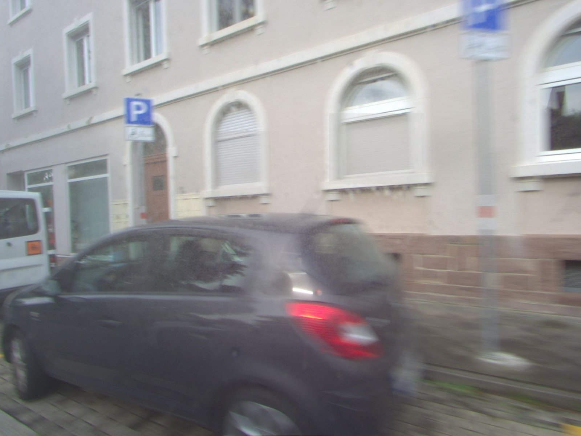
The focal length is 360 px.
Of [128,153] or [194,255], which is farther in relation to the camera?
[128,153]

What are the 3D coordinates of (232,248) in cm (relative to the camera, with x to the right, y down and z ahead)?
(-34, 17, 209)

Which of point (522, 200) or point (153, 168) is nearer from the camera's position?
point (522, 200)

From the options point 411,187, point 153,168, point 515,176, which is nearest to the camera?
point 515,176

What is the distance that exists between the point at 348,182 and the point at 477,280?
227 centimetres

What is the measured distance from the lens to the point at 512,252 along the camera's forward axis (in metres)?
4.59

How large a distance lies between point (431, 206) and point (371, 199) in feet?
2.98

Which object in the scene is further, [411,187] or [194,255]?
[411,187]

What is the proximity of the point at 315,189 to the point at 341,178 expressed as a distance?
490 millimetres

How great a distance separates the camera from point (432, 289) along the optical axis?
5089mm

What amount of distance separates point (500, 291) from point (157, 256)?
14.2ft

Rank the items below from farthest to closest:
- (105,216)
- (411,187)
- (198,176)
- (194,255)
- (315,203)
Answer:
(105,216) → (198,176) → (315,203) → (411,187) → (194,255)

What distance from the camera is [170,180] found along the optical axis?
796 cm

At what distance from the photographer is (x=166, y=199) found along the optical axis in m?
8.44

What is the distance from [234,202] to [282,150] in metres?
1.48

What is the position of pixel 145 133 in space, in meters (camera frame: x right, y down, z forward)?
(-2.33, -1.29, 5.71)

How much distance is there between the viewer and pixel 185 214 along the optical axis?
782 cm

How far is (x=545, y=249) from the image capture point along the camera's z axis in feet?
14.4

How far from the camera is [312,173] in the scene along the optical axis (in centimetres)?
611

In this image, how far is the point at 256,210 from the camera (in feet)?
22.3

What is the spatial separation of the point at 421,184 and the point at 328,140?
1.66 meters

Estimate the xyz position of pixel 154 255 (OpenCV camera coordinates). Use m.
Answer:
(-0.90, 0.24, 2.36)

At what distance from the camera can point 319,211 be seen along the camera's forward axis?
6073 millimetres
